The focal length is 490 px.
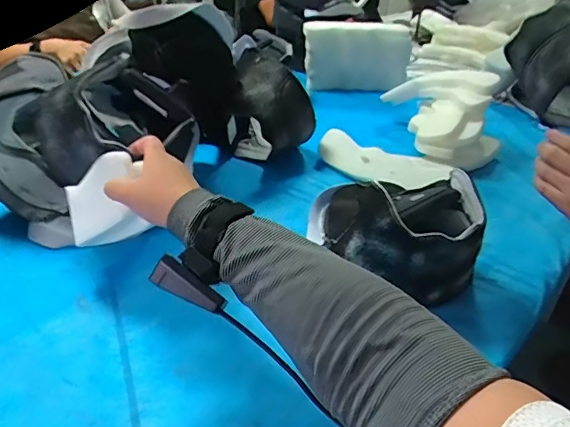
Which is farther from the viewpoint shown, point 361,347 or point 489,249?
point 489,249

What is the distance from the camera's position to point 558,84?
63.6 centimetres

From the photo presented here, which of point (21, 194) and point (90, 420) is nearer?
point (90, 420)

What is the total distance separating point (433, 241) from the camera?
1.850 ft

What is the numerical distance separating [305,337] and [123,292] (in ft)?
1.01

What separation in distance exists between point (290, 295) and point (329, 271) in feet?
0.12

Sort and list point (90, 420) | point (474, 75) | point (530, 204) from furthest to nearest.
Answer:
point (474, 75) → point (530, 204) → point (90, 420)

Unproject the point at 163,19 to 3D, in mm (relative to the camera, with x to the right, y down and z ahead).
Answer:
(-180, -288, 722)

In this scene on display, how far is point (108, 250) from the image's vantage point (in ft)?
2.15

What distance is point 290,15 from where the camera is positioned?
1306 millimetres

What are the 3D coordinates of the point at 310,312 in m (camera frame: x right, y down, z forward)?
(0.019, 0.075, 0.372)

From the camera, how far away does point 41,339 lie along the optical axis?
0.53 metres

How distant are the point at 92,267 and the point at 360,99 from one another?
0.75 m

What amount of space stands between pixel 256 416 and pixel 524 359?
841 millimetres

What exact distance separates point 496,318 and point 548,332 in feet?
1.64

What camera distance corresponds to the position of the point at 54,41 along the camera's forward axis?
1.47m

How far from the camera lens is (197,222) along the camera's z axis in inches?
17.53

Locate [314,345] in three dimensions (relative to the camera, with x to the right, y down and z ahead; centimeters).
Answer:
(2.2, 9.9, 36.6)

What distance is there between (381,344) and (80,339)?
0.35m

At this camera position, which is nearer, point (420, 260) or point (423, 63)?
point (420, 260)

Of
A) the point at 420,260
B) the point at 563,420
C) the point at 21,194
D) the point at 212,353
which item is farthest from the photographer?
the point at 21,194

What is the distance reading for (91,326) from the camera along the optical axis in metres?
0.55

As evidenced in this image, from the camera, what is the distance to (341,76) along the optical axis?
1.24 m
